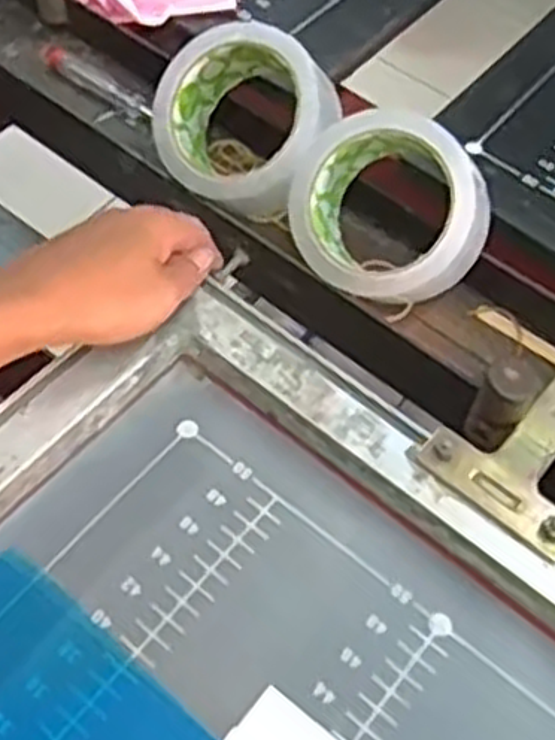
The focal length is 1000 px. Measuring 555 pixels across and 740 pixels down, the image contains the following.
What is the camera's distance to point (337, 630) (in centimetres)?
47.3

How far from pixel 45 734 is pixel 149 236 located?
0.759 ft

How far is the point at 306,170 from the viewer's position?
546 millimetres

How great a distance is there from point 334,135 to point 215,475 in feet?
0.644

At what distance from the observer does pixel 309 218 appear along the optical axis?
0.540 meters

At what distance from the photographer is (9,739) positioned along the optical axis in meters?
0.441

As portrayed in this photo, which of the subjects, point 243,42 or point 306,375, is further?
point 243,42

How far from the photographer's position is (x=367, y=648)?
0.469 m

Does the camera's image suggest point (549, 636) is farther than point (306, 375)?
No

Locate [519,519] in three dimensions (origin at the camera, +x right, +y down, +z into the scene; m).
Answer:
(0.115, 0.070, 0.475)

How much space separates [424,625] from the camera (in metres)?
0.475

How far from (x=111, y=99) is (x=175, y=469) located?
270 millimetres

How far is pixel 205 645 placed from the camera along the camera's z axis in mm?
466

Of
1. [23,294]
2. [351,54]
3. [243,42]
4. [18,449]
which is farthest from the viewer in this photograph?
[351,54]

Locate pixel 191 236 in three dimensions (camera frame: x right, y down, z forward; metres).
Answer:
(-0.045, -0.071, 0.526)

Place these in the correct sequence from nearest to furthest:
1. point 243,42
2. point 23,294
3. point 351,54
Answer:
point 23,294, point 243,42, point 351,54

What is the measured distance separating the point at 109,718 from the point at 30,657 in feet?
0.151

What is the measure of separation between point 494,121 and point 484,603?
34.4 cm

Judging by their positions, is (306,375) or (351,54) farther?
(351,54)

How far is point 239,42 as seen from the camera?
0.571 metres

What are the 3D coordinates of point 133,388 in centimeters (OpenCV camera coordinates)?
(-7.6, 1.0, 53.2)

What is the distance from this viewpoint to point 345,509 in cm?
50.2

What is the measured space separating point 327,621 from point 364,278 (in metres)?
0.180
